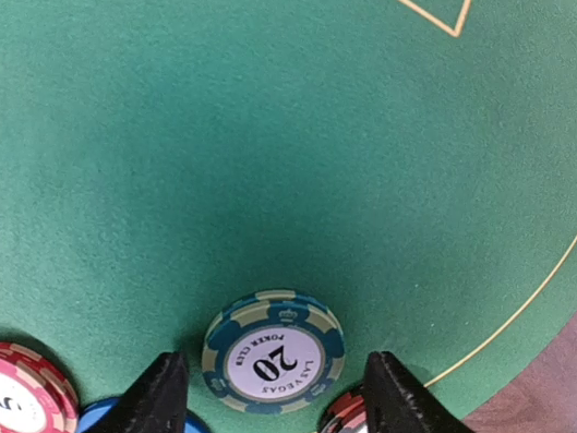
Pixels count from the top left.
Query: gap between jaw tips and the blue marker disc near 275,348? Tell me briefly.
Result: The blue marker disc near 275,348 is located 0.9 cm from the end effector's fingertips.
